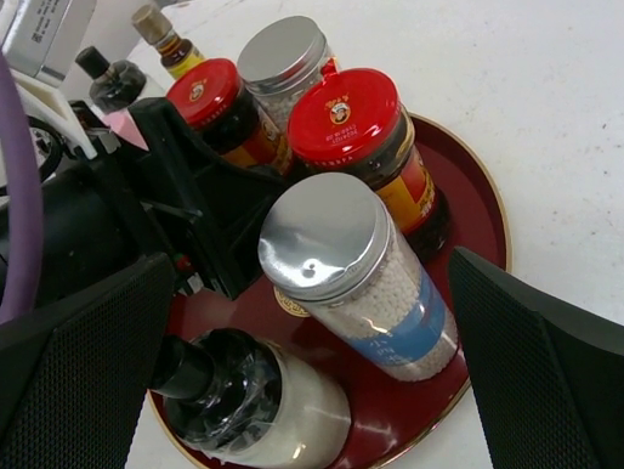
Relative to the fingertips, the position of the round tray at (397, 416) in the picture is lower.
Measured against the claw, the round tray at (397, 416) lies right.
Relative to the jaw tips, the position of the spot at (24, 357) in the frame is lower.
